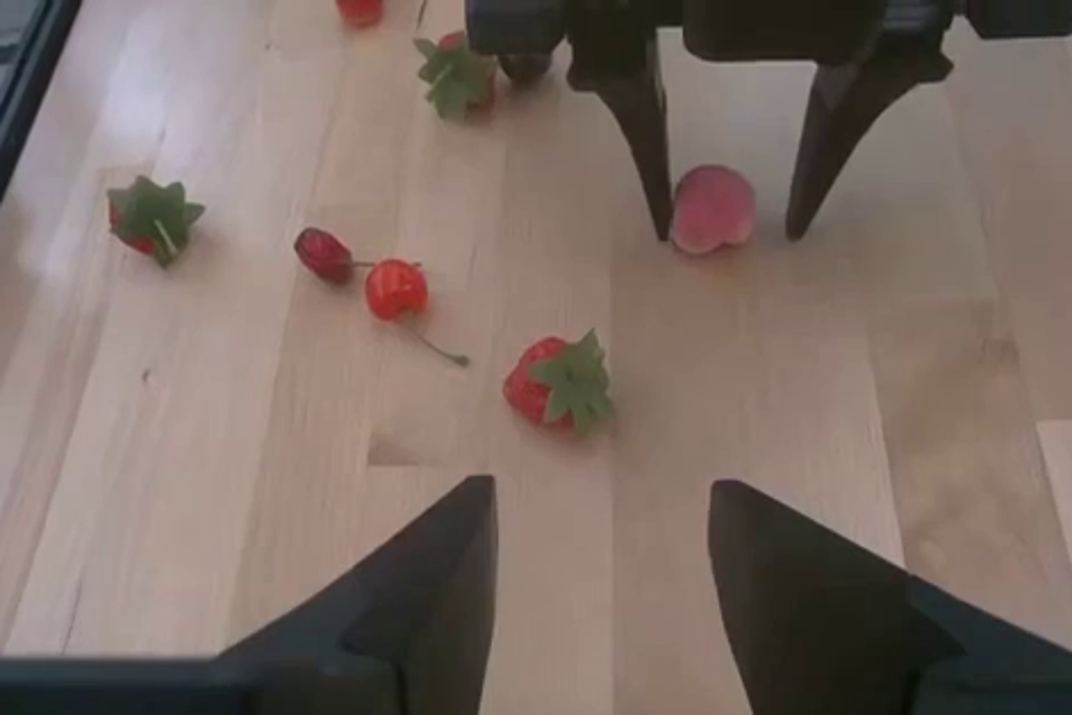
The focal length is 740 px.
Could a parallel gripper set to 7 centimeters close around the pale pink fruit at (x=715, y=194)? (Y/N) Y
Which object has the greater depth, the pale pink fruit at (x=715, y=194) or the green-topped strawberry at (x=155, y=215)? the green-topped strawberry
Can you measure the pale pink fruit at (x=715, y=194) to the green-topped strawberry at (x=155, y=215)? about 24.4 centimeters
